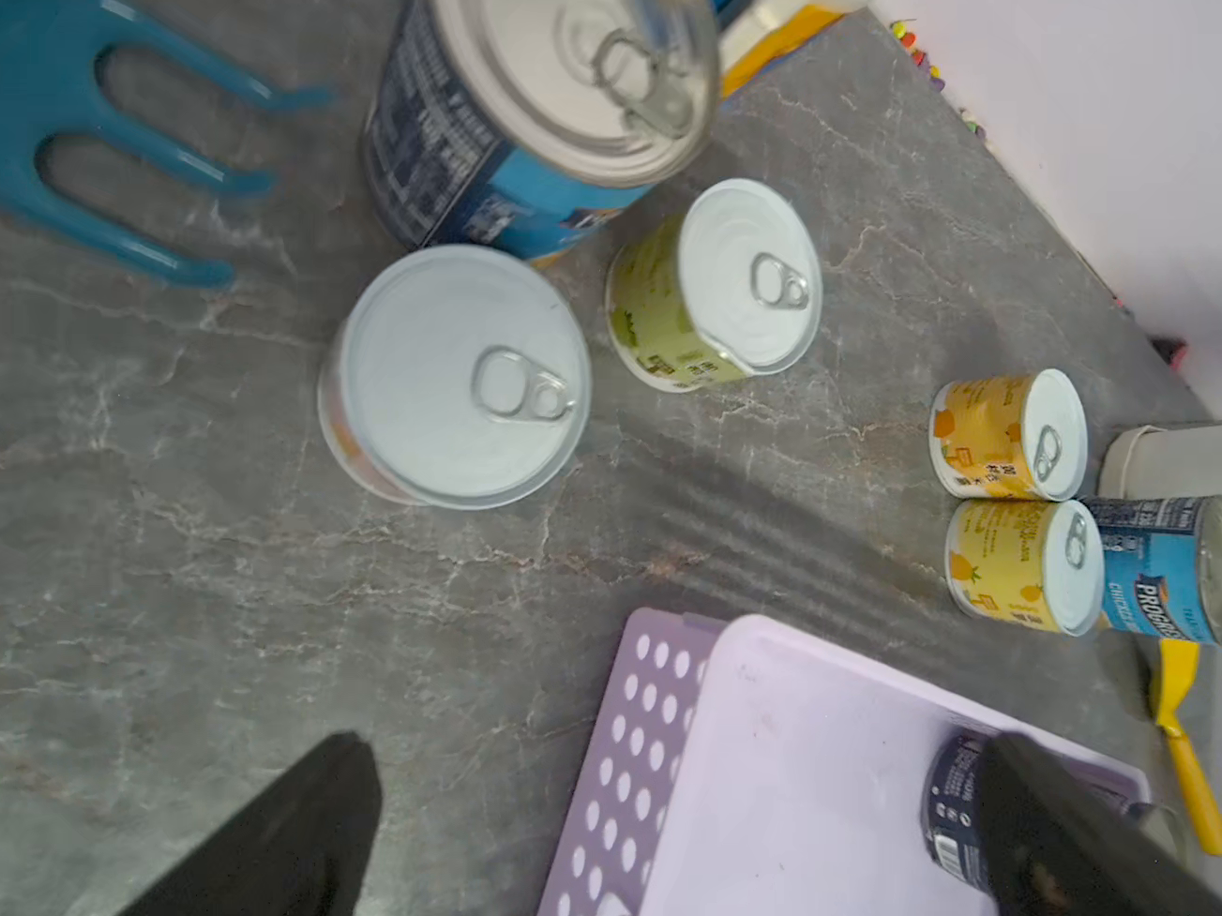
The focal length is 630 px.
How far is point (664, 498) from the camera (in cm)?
29.8
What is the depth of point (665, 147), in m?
0.18
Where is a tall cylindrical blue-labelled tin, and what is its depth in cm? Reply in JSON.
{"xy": [548, 94], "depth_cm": 16.1}
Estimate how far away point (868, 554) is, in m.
0.37
